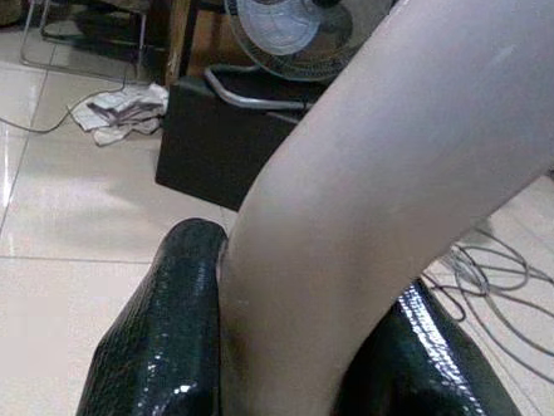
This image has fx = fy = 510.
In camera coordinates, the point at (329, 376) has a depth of 66 mm.
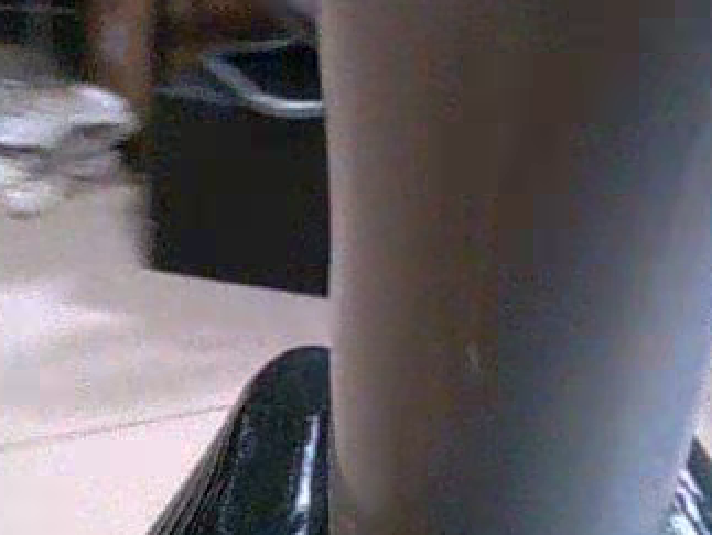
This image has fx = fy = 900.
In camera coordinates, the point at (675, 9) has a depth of 53 mm.
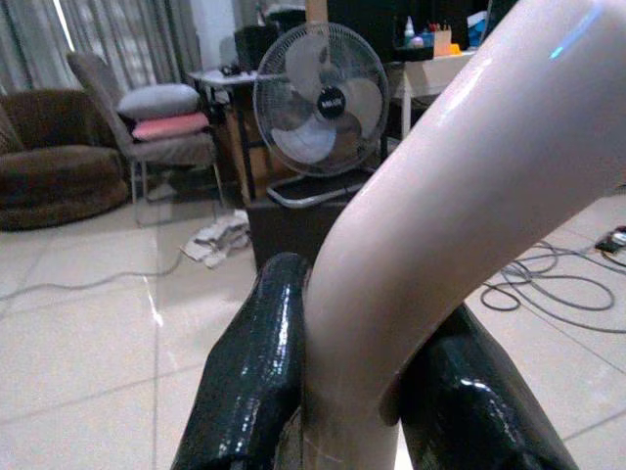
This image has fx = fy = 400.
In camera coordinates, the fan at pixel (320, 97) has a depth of 1138 mm.
